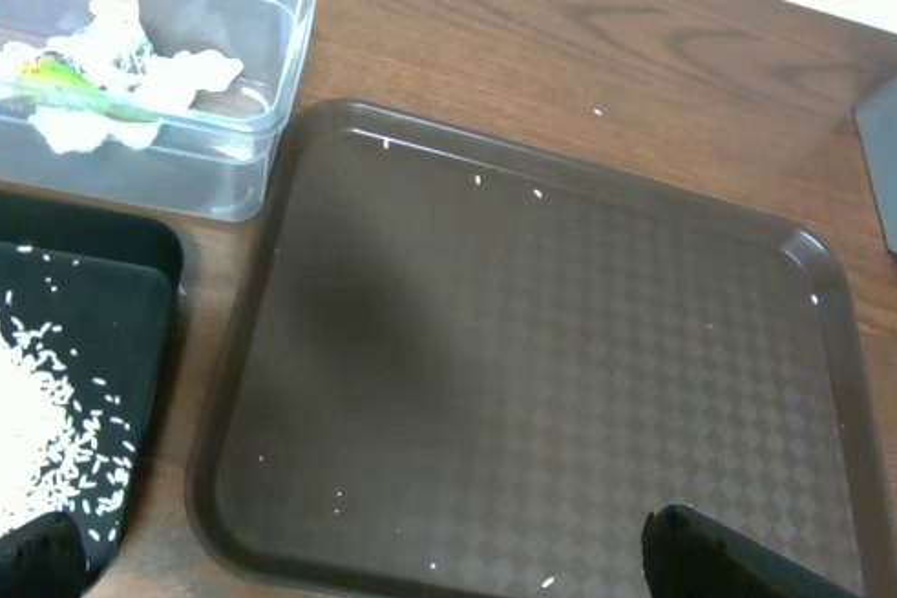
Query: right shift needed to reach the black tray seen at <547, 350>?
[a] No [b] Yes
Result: b
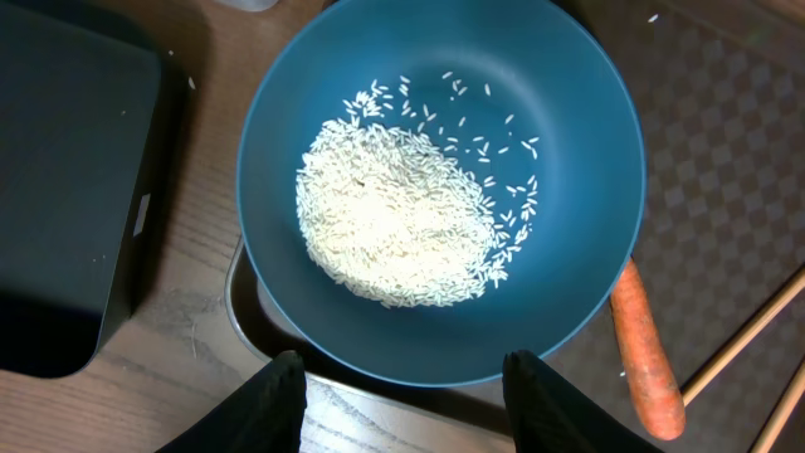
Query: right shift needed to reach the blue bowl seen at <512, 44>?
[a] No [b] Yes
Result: b
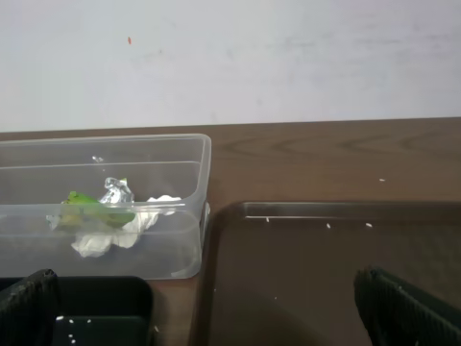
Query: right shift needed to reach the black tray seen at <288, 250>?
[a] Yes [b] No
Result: a
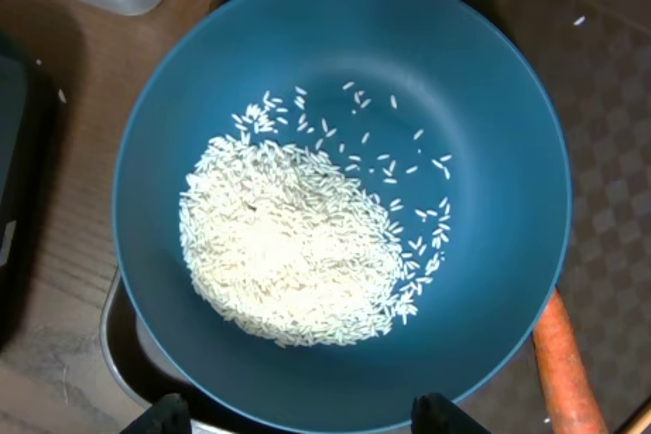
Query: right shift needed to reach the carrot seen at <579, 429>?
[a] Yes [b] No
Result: a
